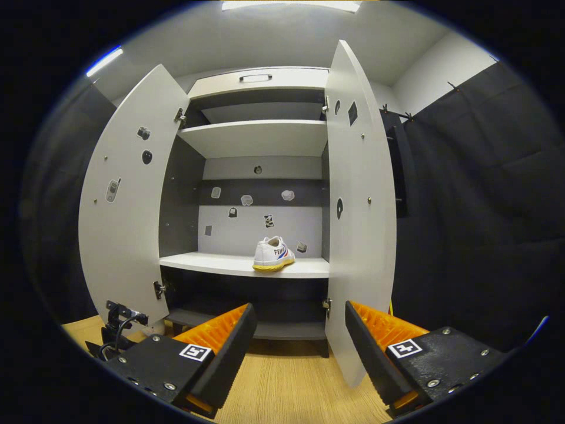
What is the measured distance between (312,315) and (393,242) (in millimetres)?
479

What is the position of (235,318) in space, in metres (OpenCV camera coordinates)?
(-0.038, 0.092, 0.119)

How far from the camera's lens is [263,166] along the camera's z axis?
745mm

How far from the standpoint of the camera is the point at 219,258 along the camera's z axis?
59.2 centimetres

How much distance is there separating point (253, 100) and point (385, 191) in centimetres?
63.1

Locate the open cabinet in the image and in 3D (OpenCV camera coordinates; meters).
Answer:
(255, 177), at (-0.109, -0.157, 0.740)

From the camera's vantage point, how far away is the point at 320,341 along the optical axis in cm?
40.9

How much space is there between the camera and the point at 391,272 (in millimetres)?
160

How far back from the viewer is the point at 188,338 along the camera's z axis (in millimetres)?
79

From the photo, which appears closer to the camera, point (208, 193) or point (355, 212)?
point (355, 212)

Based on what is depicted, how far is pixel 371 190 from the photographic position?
208 millimetres

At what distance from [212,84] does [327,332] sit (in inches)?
38.17

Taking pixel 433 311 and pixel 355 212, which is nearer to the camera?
pixel 355 212

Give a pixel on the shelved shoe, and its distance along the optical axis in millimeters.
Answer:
(273, 254), 420 millimeters

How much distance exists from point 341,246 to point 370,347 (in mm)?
261

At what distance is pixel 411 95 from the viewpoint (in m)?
1.235

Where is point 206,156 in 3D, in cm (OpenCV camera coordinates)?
(-32.8, -27.1, 72.9)

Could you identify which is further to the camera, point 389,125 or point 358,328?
point 389,125

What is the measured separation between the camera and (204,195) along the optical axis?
737mm
